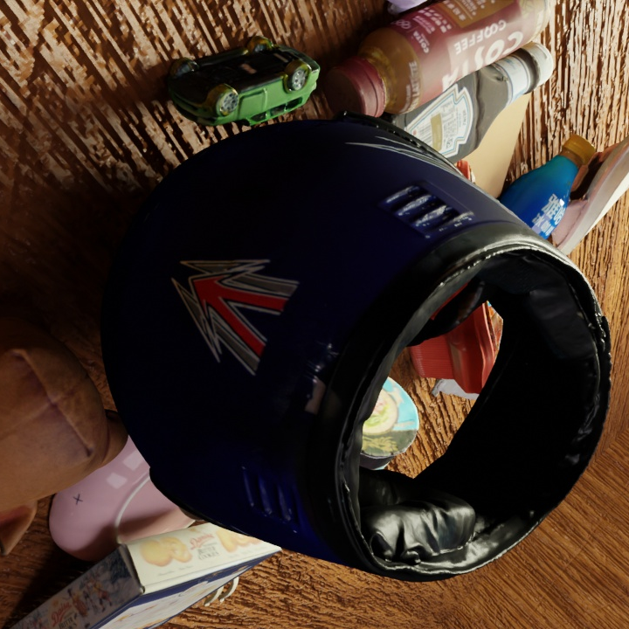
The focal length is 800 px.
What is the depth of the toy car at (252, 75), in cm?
45.3
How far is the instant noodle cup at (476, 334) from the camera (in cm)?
69.5
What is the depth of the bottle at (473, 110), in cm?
61.9
